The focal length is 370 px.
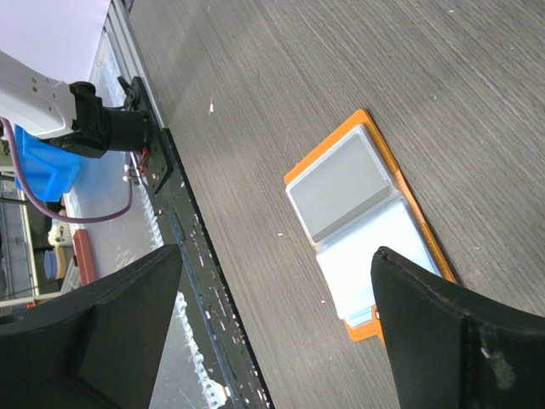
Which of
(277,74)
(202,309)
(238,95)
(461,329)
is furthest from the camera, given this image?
(202,309)

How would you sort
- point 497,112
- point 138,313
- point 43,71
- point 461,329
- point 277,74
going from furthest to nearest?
point 43,71, point 277,74, point 497,112, point 138,313, point 461,329

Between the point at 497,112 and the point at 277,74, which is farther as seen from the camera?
the point at 277,74

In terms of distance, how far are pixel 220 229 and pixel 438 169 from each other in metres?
0.27

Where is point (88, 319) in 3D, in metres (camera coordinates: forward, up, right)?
(0.080, -0.025, -0.040)

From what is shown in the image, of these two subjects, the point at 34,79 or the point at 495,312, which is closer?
the point at 495,312

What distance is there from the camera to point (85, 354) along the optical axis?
3.09 inches

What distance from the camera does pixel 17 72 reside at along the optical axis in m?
0.39

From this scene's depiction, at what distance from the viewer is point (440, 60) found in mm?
240

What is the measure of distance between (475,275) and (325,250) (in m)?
0.11

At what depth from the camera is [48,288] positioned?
10.908 ft

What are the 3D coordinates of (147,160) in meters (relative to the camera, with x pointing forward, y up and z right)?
(0.585, 0.069, -0.196)

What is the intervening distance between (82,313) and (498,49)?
0.25m

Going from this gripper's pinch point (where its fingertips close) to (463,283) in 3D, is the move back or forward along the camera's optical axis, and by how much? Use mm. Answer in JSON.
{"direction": "forward", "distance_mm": 84}

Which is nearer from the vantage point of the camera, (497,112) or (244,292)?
(497,112)

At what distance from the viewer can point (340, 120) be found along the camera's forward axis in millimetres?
304

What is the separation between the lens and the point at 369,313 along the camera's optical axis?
275 mm

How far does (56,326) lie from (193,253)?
0.44 m

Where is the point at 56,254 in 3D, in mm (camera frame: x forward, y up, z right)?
(3366, -454, -1961)

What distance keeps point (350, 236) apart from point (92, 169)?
718mm

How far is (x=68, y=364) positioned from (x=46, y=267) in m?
3.92

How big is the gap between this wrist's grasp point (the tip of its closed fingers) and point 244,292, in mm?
278

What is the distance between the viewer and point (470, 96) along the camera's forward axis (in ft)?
0.74

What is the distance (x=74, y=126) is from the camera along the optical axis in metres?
0.48

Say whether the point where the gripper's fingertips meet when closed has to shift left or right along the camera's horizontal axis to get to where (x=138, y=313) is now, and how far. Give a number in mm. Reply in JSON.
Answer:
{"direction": "left", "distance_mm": 39}

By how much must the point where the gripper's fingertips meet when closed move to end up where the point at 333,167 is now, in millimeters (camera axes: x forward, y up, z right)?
(145, 49, 48)

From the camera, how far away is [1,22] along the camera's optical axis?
661mm
